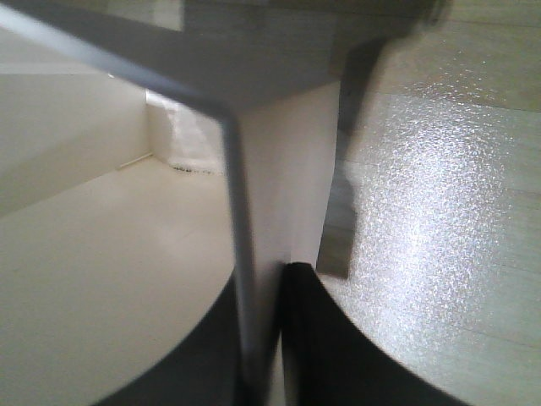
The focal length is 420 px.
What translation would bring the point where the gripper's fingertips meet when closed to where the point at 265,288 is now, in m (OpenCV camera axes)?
(-0.002, -0.005, -0.015)

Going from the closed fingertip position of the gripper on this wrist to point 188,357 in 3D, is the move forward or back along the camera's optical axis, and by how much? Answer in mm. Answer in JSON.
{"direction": "back", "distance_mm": 48}

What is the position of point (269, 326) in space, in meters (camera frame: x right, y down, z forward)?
(-0.001, 0.038, 0.117)

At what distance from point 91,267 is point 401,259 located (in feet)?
1.87

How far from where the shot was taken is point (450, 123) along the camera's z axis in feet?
2.32

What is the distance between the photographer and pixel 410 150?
729 mm

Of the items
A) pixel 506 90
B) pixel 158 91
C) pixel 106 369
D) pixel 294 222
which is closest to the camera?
pixel 158 91

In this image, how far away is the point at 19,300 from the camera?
26.7 cm

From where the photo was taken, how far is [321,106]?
0.16 metres

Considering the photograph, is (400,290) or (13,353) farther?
(400,290)

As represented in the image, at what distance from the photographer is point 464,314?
71.9 centimetres

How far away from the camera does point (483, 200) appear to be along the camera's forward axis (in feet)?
2.29

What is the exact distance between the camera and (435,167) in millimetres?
718

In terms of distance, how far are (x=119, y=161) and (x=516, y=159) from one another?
0.59 metres

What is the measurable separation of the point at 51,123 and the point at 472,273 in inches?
25.88

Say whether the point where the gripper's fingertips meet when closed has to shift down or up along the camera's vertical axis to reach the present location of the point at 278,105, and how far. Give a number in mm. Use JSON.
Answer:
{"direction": "up", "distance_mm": 46}

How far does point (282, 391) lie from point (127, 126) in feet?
1.30

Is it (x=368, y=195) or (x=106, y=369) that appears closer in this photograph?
(x=106, y=369)

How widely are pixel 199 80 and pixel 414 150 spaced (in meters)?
0.70

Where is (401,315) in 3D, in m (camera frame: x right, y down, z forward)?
(0.230, 0.225, 0.754)

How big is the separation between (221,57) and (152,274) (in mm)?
235

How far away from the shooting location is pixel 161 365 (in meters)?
0.08

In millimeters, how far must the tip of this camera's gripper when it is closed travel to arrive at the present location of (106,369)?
146

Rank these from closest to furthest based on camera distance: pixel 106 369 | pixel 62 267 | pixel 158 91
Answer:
pixel 158 91 < pixel 106 369 < pixel 62 267

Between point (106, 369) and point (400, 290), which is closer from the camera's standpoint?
point (106, 369)

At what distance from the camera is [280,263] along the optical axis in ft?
0.38

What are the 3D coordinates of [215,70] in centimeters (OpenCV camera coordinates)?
(-1.2, -2.5, 8.9)
